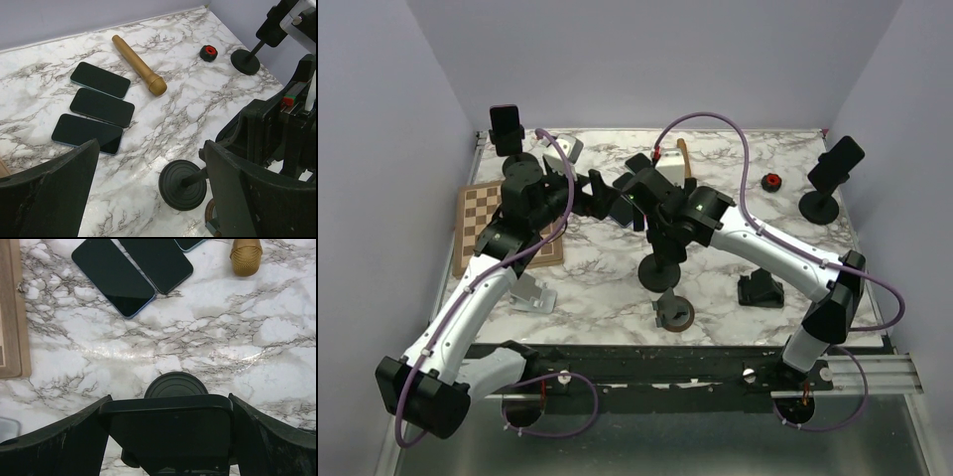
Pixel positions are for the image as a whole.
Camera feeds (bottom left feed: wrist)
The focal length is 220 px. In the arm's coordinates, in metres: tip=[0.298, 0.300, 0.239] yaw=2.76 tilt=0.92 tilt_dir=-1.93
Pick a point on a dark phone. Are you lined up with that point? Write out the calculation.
Dark phone: pixel (123, 284)
Where the gripper would land if lowered straight down: (169, 402)
Offset right in the image: about -0.090 m
Offset up in the image: about 0.177 m
Image right, in the arm's axes = (cos(yaw), sin(yaw)) = (cos(2.76), sin(2.76)) = (-0.928, 0.372)
Image up, in the arm's axes = (-sin(yaw), cos(yaw)) = (-0.372, -0.928)
Move = offset right * image right + offset up * image up = -0.090 * (-0.928, 0.372) + 0.177 * (-0.372, -0.928) = (0.018, -0.198) m
Target = tip + move = (0.298, 0.300) + (0.018, -0.198) = (0.316, 0.102) m
Length of the move = sqrt(0.018^2 + (-0.198)^2) = 0.199 m
Lined up (within 0.02 m)? 0.199 >= 0.02, so no
